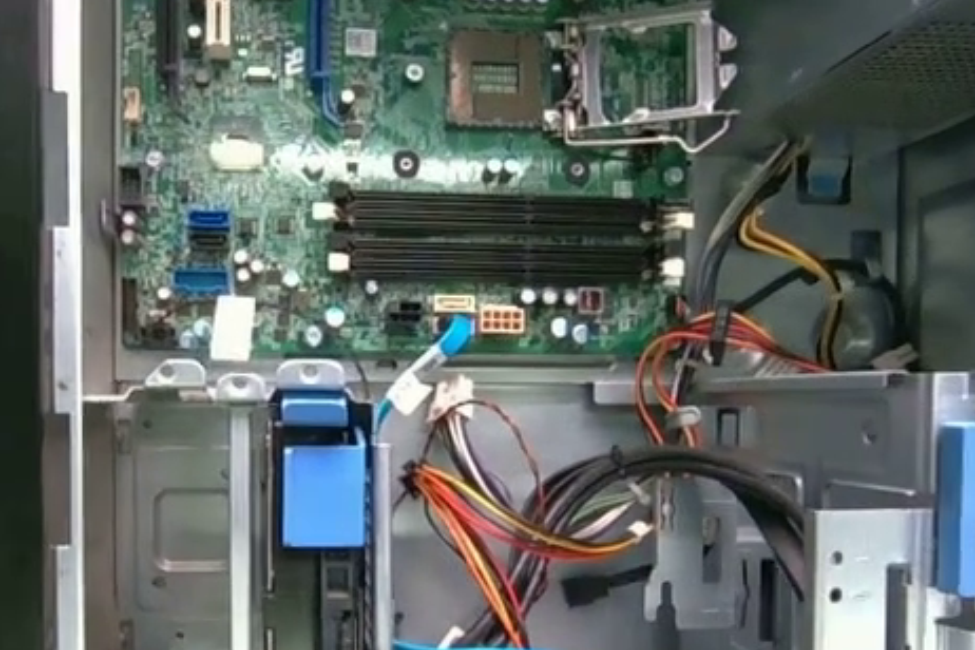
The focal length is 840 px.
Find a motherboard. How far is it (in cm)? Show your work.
Position in the image: (391, 110)
Opposite edges: (121, 134), (663, 134)
Apparent span = 663 - 121 = 542 px
True span ≈ 23.0 cm
Distance from the camera = focal length · true span / apparent span = 840 · 23.0 / 542 = 35.6 cm
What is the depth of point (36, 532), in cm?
19.5
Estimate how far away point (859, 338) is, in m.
0.385
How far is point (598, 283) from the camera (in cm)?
36.4
